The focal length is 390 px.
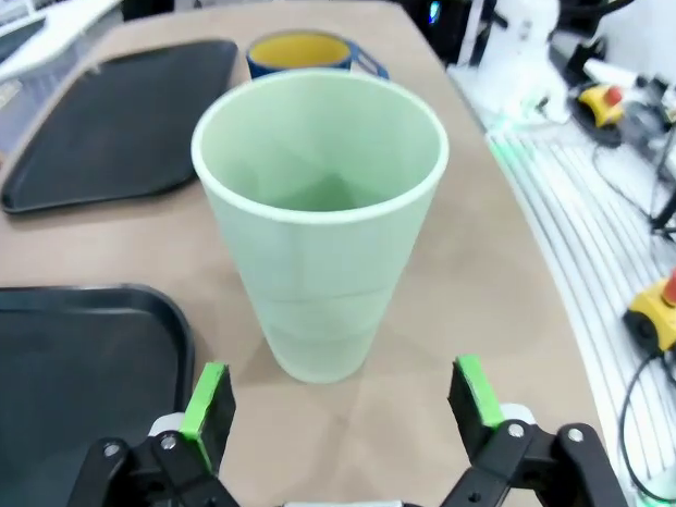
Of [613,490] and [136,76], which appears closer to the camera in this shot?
[613,490]

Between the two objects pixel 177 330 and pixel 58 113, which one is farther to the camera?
pixel 58 113

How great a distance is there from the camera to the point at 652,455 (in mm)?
308

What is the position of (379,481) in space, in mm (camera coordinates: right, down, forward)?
(23, 130, 198)

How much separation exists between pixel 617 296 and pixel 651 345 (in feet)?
0.29

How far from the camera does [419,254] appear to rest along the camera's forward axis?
0.30 metres

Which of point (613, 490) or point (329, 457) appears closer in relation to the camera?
point (613, 490)

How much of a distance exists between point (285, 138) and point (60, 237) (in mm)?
266

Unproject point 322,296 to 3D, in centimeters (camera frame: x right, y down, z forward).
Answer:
(-0.5, 1.5, 13.5)

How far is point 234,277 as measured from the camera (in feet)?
0.92

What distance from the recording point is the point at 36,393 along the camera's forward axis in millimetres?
207

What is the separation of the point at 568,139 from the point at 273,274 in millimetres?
738

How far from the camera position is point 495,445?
0.277 ft

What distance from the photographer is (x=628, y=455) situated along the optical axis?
0.31 m

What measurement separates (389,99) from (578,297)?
16.96 inches

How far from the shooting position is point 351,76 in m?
0.15

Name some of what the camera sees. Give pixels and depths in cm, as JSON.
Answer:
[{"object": "mug", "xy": [304, 53], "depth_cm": 28.1}, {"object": "tumbler", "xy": [321, 237], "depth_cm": 10.7}]

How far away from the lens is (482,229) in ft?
1.04
